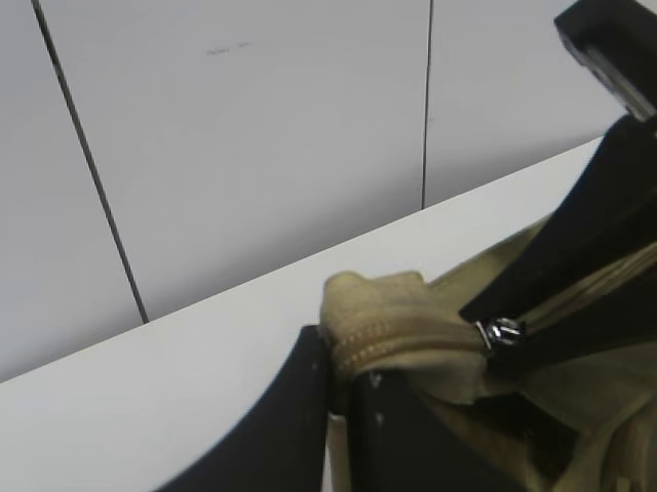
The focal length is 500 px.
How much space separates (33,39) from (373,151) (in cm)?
34.2

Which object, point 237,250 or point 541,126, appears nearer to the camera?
point 237,250

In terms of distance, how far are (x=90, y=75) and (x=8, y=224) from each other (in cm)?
13.4

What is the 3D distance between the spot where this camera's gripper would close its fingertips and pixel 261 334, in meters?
0.347

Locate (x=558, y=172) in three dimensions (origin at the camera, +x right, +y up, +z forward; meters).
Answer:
(0.304, 0.074, 0.673)

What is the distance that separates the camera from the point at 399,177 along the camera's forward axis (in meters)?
0.619

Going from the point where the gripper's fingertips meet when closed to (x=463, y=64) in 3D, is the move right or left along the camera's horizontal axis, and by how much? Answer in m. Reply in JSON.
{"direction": "right", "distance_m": 0.154}

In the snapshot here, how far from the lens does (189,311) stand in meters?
0.488

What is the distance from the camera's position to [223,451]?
70 millimetres

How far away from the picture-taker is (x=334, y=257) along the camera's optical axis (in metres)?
0.543

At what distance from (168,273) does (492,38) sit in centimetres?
44.9

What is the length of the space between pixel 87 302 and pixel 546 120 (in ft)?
2.060

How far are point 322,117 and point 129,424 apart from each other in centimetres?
32.8

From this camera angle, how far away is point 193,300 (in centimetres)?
52.7

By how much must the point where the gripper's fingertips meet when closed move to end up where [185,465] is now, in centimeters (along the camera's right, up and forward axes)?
(-10.2, -13.4, 23.5)

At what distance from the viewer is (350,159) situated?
563 millimetres

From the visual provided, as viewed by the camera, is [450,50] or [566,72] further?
[566,72]

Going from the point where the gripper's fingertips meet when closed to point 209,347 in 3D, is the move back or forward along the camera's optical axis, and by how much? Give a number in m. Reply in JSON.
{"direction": "forward", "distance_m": 0.326}

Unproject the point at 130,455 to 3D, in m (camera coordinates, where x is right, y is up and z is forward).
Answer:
(-0.141, -0.162, 0.364)

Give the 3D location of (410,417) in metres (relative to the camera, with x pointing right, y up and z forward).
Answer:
(0.013, -0.029, 0.079)

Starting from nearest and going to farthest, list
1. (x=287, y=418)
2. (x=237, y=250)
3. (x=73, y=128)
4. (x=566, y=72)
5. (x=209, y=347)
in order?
(x=287, y=418)
(x=73, y=128)
(x=209, y=347)
(x=237, y=250)
(x=566, y=72)

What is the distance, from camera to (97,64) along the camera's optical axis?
0.384 meters

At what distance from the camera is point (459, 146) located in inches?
25.62

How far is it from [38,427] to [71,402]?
0.028m

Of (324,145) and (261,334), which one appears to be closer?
(261,334)

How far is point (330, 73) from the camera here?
0.501 m

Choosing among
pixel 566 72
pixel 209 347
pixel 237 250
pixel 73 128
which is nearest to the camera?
pixel 73 128
